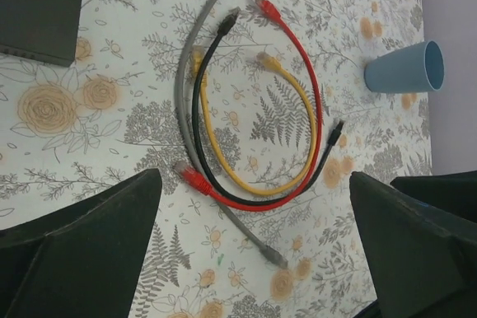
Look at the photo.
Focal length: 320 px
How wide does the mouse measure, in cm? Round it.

I can't see the mouse here.

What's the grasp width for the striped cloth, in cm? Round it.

I don't see a striped cloth.

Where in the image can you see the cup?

404,71

